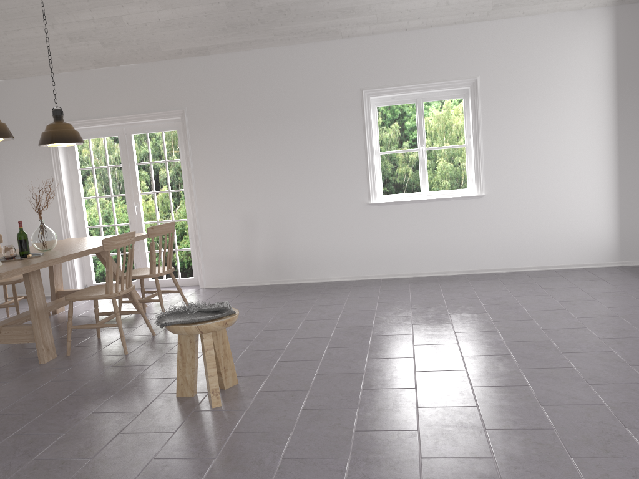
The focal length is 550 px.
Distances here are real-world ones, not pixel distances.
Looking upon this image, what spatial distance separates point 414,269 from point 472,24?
8.70 ft

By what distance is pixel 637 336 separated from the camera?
11.9ft

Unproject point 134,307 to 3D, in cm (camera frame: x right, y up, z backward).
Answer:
(-194, -72, -579)

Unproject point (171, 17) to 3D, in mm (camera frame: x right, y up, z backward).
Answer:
(-1525, 2298, -5717)

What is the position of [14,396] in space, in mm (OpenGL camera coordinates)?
(-1930, -993, -3503)

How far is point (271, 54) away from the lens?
19.9ft

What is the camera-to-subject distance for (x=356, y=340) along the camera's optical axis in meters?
4.05

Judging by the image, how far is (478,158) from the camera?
5900 millimetres

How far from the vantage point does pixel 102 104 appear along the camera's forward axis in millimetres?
6430

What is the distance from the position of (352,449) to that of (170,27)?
4.93m

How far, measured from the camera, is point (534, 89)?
572cm

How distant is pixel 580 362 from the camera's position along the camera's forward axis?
327 centimetres

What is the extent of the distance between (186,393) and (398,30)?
434cm

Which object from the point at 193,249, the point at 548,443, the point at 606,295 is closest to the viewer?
the point at 548,443

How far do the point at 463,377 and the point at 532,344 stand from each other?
0.74m

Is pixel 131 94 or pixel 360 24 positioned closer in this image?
pixel 360 24

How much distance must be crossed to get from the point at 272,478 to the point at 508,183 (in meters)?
4.49

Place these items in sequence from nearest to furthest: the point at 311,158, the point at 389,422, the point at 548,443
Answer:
the point at 548,443
the point at 389,422
the point at 311,158

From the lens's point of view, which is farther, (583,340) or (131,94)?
(131,94)

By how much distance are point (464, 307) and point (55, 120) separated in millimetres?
4153

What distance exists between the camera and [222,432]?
9.04 feet

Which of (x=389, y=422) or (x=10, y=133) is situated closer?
(x=389, y=422)

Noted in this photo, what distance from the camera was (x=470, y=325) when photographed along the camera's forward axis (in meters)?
4.19
